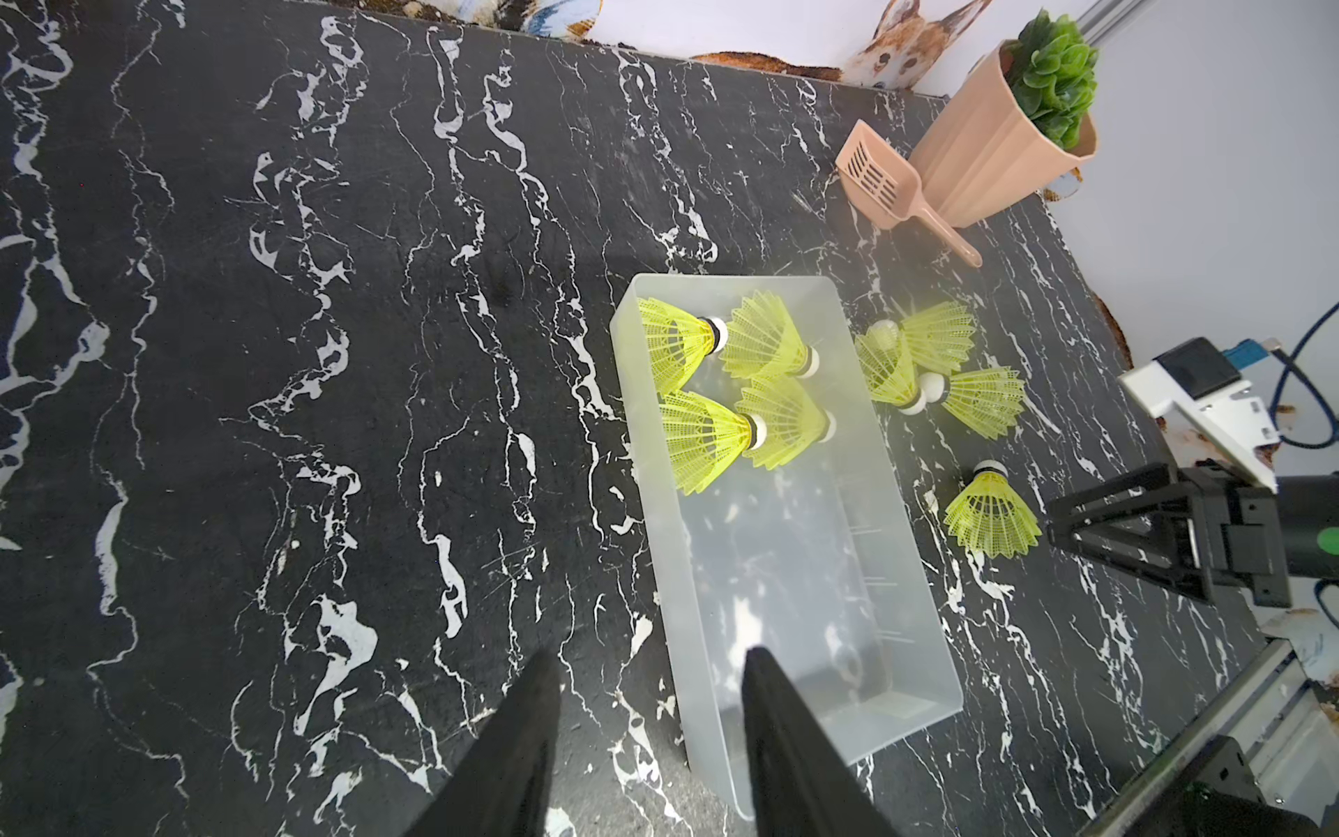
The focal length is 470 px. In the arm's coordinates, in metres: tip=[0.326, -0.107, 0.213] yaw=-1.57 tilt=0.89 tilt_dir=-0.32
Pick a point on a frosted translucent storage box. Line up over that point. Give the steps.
Frosted translucent storage box: at (783, 556)
Where the gripper would land: (529, 625)
Error right in the image ≈ 0.177 m
Error up in the image ≈ 0.040 m
Image right, in the arm's axes = (cos(yaw), sin(yaw)) = (cos(-1.57), sin(-1.57)) = (0.001, -1.000)
Image up, in the arm's axes = (-sin(yaw), cos(yaw)) = (1.000, 0.001)
Move = error right · image right + error up · image up = 0.177 · (0.001, -1.000) + 0.040 · (1.000, 0.001) = (0.040, -0.177) m
New position = tip + move = (0.326, -0.107) + (0.040, -0.177) = (0.366, -0.284) m
Distance to move = √(0.040² + (-0.177)²) = 0.181 m
Lined up already (within 0.02 m)? 0.181 ≥ 0.02, so no
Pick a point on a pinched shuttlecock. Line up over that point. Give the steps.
Pinched shuttlecock: at (987, 515)
Where the gripper would land: (529, 625)
Error right in the image ≈ 0.382 m
Error up in the image ≈ 0.076 m
Image right, in the arm's axes = (cos(yaw), sin(yaw)) = (cos(-1.57), sin(-1.57)) = (0.001, -1.000)
Image up, in the arm's axes = (-sin(yaw), cos(yaw)) = (1.000, 0.001)
Move = error right · image right + error up · image up = 0.382 · (0.001, -1.000) + 0.076 · (1.000, 0.001) = (0.076, -0.382) m
New position = tip + move = (0.326, -0.107) + (0.076, -0.382) = (0.402, -0.489) m
Distance to move = √(0.076² + (-0.382)²) = 0.389 m
Lined up already (within 0.02 m)? 0.389 ≥ 0.02, so no
